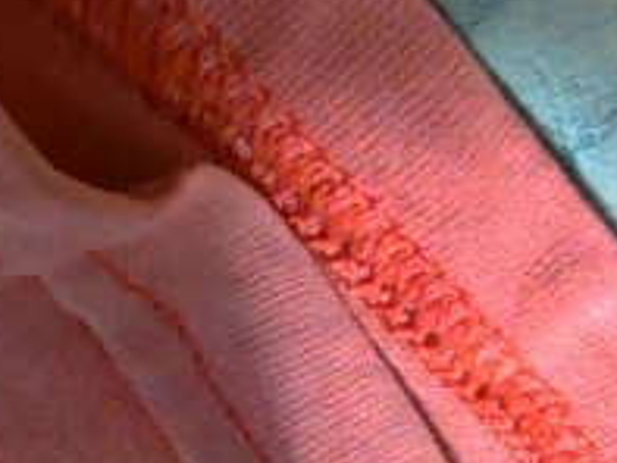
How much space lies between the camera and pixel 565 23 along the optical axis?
0.239 feet

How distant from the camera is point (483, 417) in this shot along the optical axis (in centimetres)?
9.0

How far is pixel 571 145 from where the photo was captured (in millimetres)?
78

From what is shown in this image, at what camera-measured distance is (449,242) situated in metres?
0.08

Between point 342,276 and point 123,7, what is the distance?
0.090 ft

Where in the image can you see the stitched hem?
(349, 208)

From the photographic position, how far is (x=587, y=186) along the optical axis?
8.0 cm

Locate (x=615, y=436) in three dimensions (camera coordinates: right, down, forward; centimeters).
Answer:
(2.8, 1.9, 9.4)

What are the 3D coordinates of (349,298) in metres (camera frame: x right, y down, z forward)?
(0.003, 0.005, 0.082)

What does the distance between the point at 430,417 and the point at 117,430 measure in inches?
1.08

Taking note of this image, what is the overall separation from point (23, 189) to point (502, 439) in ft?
0.16

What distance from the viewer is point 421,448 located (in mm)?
91

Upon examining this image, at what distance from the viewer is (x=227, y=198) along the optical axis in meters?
0.07

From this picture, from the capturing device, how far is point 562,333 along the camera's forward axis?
87 millimetres
